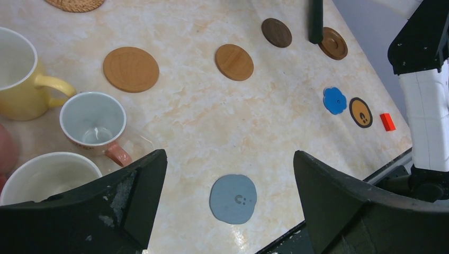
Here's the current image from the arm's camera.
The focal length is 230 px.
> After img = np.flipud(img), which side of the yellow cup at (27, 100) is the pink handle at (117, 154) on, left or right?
right
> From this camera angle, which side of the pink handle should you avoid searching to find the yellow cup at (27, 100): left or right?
right
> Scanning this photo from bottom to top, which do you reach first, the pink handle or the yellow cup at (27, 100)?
the pink handle
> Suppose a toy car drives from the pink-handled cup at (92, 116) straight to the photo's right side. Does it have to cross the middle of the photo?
yes
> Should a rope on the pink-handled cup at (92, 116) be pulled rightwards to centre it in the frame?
yes
